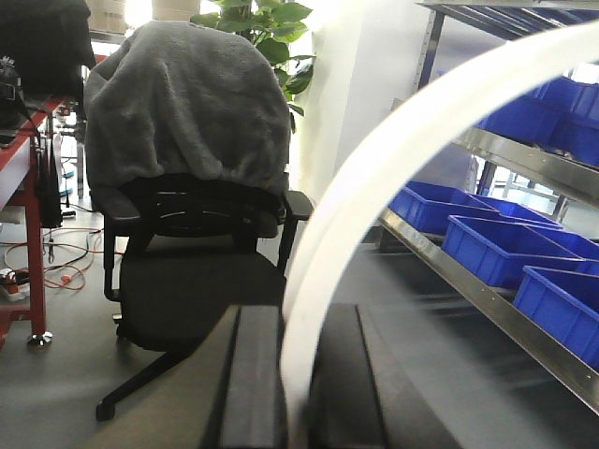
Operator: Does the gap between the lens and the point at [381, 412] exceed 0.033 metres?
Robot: Yep
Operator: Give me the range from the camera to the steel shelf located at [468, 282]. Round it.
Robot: About 1.8 metres from the camera.
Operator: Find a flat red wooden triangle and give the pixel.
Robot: This photo doesn't show any flat red wooden triangle.
